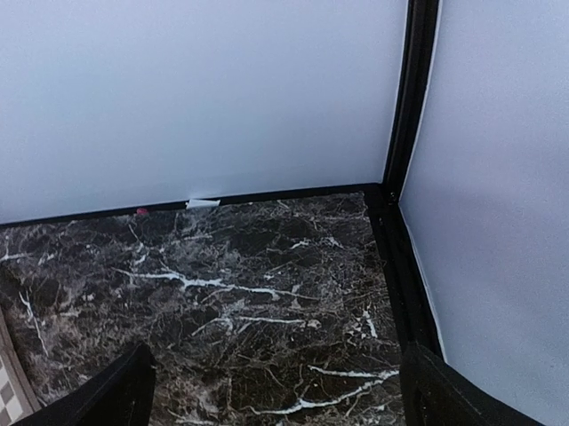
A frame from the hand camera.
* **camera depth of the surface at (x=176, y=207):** 52.4 cm
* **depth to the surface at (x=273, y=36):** 33.8 cm
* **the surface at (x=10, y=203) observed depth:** 52.8 cm
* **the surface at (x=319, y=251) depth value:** 43.4 cm
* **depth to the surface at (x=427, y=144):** 39.4 cm
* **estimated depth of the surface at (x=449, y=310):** 34.3 cm
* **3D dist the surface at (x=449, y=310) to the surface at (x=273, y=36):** 41.8 cm
